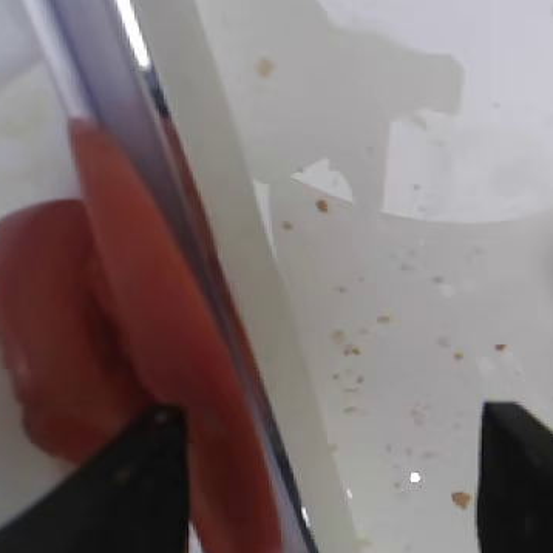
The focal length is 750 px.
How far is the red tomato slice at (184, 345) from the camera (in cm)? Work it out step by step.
Real span ~ 1.5 cm
Opposite edges: (133, 365), (219, 332)
Span in the image = sqrt((219 - 133)**2 + (365 - 332)**2) = 92 px
Depth = focal length * real span / span in the image = 750 * 1.5 / 92 = 12.2 cm
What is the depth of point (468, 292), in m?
0.18
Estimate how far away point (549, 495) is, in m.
0.09
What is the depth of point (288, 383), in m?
0.19
